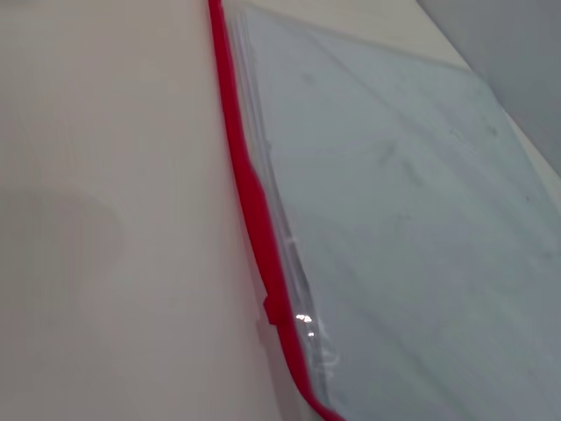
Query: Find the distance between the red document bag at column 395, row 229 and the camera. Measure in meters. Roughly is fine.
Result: It's about 0.29 meters away.
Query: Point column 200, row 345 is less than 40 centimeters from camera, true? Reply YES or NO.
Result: YES
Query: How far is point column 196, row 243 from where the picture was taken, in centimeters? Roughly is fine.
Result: It's 22 centimeters away.
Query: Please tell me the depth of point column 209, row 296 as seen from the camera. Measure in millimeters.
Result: It's roughly 213 millimeters from the lens.
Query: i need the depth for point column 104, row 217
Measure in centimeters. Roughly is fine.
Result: About 21 centimeters from the camera.
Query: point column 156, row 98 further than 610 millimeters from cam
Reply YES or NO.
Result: NO
